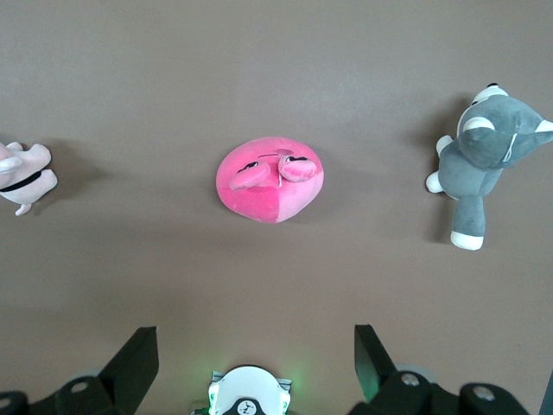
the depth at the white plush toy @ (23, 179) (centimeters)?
61.8
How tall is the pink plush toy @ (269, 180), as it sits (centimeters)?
17.2
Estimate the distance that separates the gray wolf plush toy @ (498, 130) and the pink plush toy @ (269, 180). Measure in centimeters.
35.5
